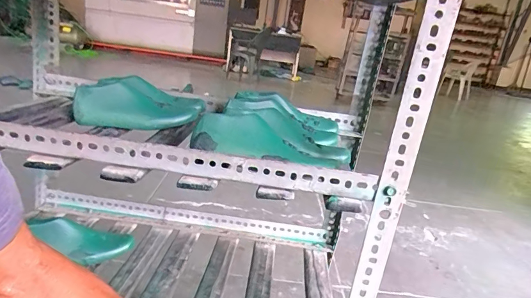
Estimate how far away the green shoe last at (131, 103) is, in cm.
76.8
